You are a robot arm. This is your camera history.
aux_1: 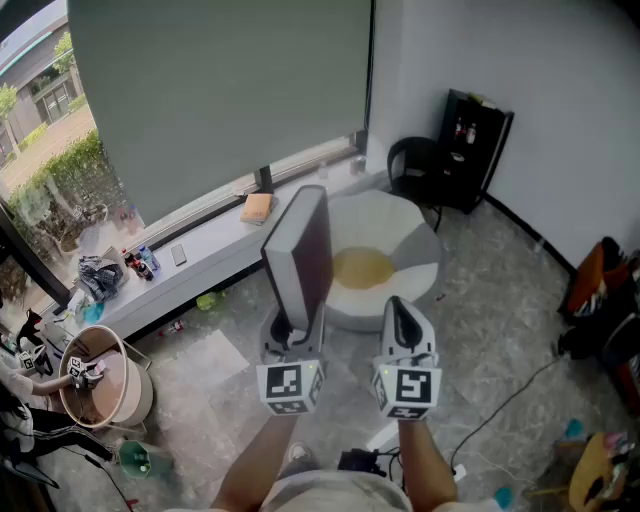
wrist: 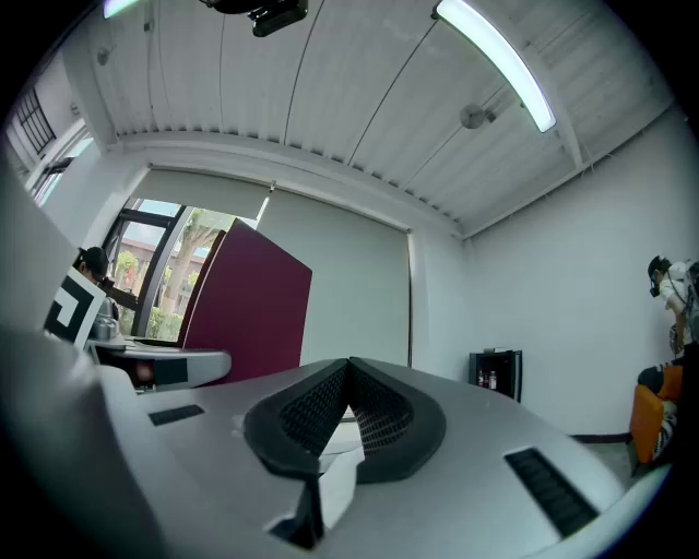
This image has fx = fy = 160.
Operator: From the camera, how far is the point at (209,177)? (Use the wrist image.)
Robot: 4.4 ft
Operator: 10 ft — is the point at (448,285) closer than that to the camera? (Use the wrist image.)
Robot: yes
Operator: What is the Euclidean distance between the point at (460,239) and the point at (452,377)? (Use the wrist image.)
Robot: 6.5 ft
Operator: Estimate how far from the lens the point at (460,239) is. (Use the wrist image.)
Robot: 7.5 ft
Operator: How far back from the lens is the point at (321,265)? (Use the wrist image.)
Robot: 5.1 ft
